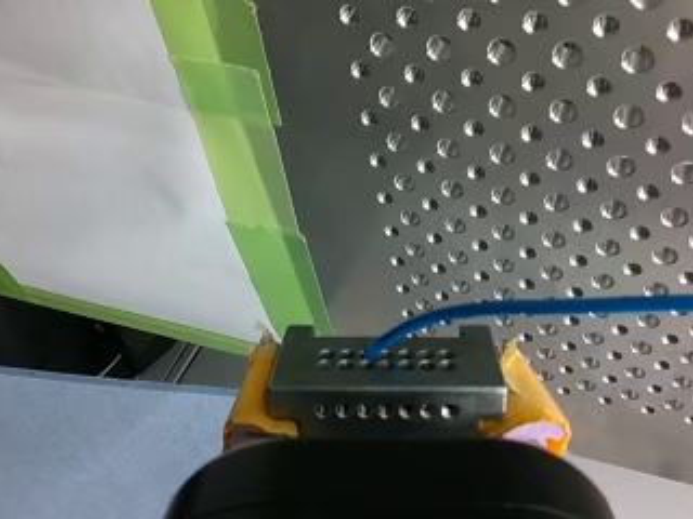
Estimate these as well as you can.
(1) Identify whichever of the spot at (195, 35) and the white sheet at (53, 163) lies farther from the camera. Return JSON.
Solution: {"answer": "white sheet at (53, 163)"}
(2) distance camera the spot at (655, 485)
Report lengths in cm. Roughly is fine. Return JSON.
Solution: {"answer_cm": 38}
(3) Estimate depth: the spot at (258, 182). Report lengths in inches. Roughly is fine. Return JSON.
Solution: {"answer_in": 12}
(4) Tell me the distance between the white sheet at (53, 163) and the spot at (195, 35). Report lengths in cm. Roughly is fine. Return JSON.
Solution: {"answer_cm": 16}
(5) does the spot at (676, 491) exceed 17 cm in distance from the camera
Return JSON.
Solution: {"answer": true}
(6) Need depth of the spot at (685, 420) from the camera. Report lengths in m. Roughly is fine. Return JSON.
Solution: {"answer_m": 0.31}
